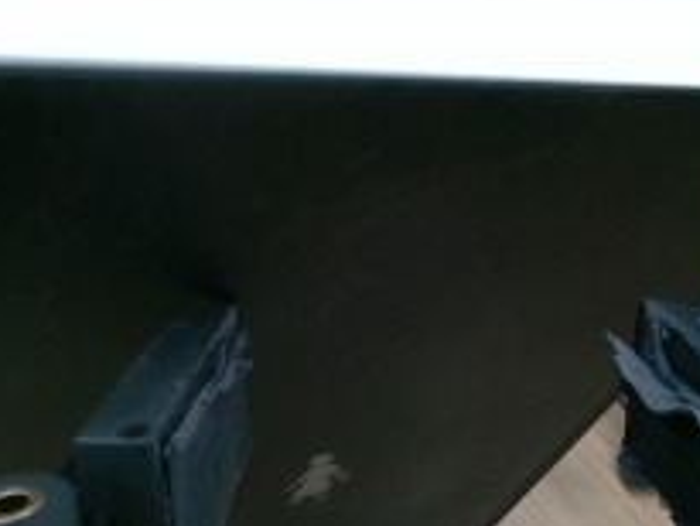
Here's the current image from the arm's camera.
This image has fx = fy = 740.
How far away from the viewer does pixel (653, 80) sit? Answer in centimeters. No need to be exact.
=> 11 cm
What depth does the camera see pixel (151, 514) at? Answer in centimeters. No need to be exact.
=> 6 cm
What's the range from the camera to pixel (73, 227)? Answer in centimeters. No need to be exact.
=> 9 cm
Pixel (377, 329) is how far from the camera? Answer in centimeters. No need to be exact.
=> 13 cm
